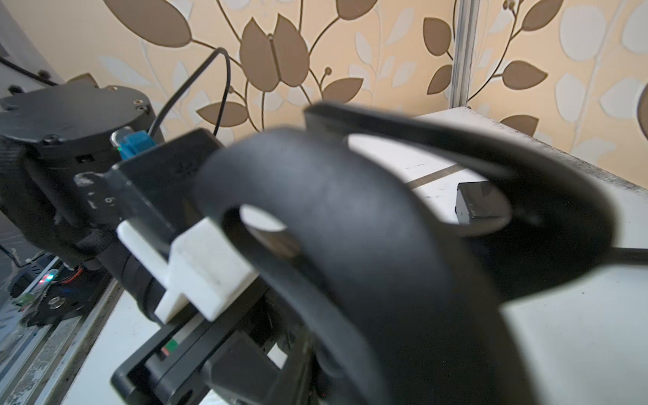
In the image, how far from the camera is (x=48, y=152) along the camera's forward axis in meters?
0.130

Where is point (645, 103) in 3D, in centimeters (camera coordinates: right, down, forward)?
(43.8, -12.6, 31.0)

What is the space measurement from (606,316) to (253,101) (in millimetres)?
675

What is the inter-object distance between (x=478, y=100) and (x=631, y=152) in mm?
333

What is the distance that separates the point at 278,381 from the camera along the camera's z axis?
0.205ft

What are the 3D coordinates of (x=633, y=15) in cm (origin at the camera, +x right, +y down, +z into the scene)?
(41.5, -23.4, 30.2)

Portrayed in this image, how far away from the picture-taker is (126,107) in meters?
0.147

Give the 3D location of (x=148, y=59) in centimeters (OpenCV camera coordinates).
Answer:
(-36.9, -28.2, 55.9)

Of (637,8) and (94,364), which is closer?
(94,364)

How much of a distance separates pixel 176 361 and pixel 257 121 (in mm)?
597

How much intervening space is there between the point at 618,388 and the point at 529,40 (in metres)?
0.534

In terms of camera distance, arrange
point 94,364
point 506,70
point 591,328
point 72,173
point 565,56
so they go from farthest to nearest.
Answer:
1. point 506,70
2. point 565,56
3. point 94,364
4. point 591,328
5. point 72,173

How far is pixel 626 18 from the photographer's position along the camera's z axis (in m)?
0.310

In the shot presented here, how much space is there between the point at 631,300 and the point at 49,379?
0.548m

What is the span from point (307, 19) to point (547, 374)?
2.135 ft

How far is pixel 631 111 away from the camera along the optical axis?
1.069 ft

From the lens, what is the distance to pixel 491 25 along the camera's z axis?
529mm

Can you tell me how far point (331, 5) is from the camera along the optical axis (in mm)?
542

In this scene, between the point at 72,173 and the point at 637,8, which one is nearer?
the point at 72,173

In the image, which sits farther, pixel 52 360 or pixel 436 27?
pixel 436 27

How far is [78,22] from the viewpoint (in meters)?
0.516

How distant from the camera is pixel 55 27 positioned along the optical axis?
0.517 m

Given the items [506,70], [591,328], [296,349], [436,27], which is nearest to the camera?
[296,349]
